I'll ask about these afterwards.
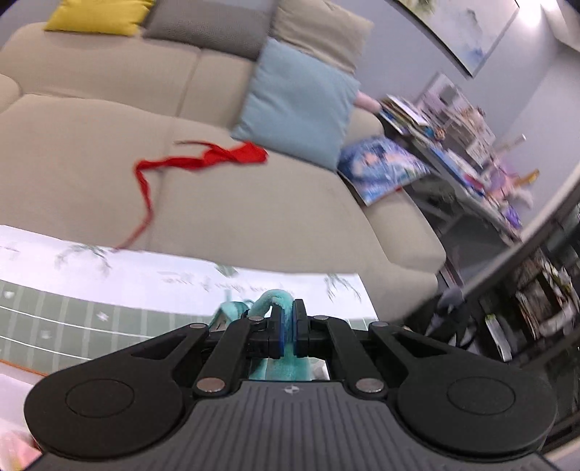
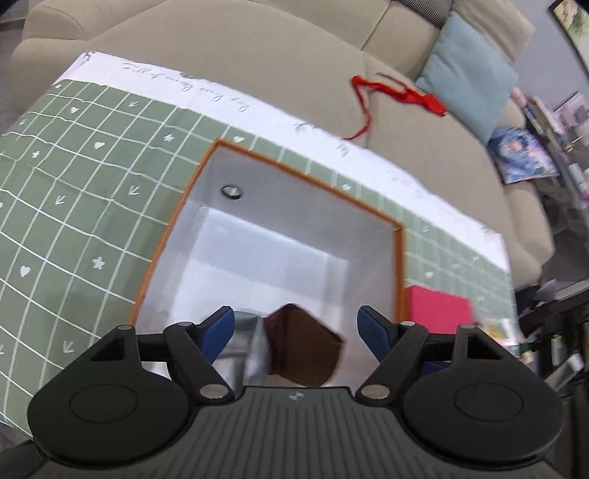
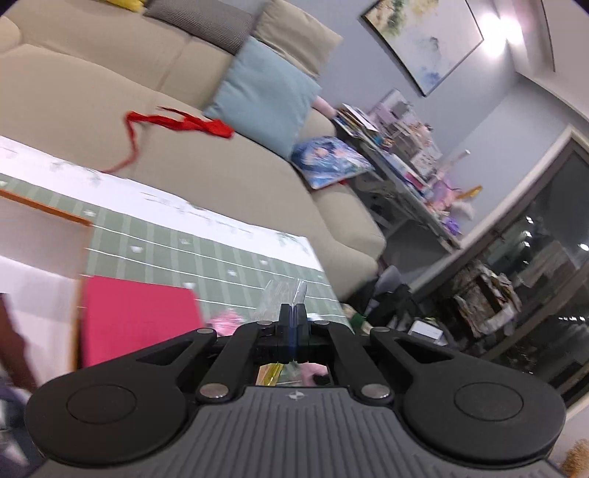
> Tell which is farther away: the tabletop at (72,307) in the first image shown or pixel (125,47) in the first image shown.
pixel (125,47) in the first image shown
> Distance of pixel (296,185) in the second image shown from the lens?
25.3 centimetres
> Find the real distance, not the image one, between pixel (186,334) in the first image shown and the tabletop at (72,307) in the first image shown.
36.8 centimetres
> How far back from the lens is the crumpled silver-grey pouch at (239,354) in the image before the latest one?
23.4 centimetres
